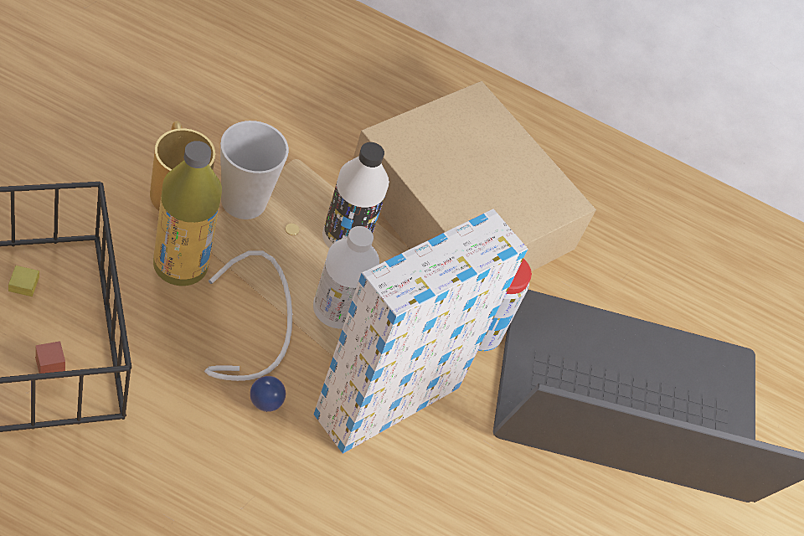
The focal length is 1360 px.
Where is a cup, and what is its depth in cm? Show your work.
Location: (251, 155)
Endpoints: (255, 121), (255, 217)
Size in pixels = 217 - 121 = 96 px
Real size ~ 12.7 cm
Distance = focal length * real size / size in pixels = 1360 * 12.7 / 96 = 179.9 cm
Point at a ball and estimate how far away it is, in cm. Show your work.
Location: (267, 394)
Endpoints: (249, 394), (285, 394)
Size in pixels = 285 - 249 = 36 px
Real size ~ 4.1 cm
Distance = focal length * real size / size in pixels = 1360 * 4.1 / 36 = 154.9 cm
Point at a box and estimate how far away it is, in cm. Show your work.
Location: (475, 175)
Endpoints: (407, 244), (529, 134)
Size in pixels = sqrt((529 - 407)**2 + (244 - 134)**2) = 164 px
Real size ~ 23.1 cm
Distance = focal length * real size / size in pixels = 1360 * 23.1 / 164 = 191.6 cm
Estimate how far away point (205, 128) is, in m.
1.870
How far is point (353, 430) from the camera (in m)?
1.583
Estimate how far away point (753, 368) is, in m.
1.821
